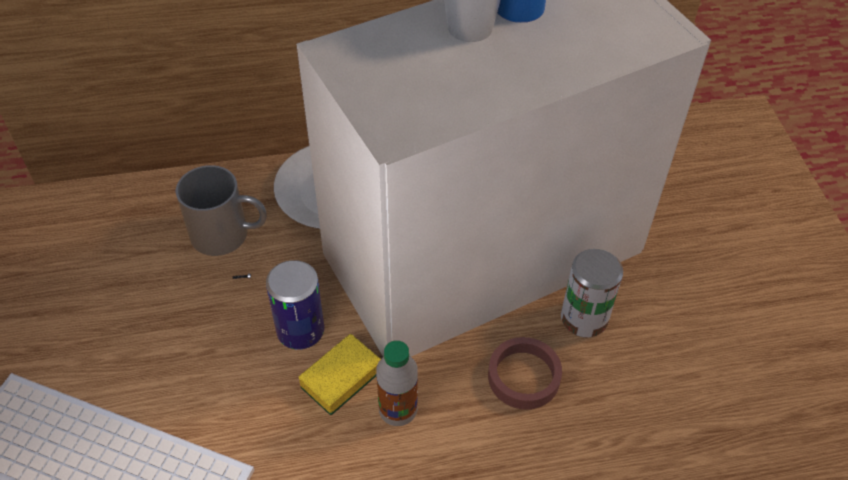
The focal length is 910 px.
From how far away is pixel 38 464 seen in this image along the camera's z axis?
1.11 meters

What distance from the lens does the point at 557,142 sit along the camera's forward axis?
3.393 feet

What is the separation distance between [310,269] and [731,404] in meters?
0.58

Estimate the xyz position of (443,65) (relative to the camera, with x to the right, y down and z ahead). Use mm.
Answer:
(22, -194, 1012)

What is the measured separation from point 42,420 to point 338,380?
0.38 meters

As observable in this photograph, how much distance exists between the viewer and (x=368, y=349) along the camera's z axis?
3.948 feet

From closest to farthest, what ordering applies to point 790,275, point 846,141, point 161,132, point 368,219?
point 368,219 < point 790,275 < point 161,132 < point 846,141

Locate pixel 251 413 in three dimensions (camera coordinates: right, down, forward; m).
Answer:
(-0.223, 0.224, 1.176)

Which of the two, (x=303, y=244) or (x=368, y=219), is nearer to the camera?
(x=368, y=219)

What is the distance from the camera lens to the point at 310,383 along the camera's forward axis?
1.17m

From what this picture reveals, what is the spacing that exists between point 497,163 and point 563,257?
27.8 cm

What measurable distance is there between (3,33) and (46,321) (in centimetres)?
58.4

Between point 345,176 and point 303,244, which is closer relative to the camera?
point 345,176

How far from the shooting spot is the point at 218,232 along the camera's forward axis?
1.29m

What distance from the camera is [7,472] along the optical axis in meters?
1.10

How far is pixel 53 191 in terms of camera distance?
1409 millimetres

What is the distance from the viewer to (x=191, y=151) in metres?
1.84

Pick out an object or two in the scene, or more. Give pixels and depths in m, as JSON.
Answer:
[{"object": "mug", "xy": [219, 221], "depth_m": 1.279}, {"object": "bottle", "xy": [397, 384], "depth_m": 1.086}]
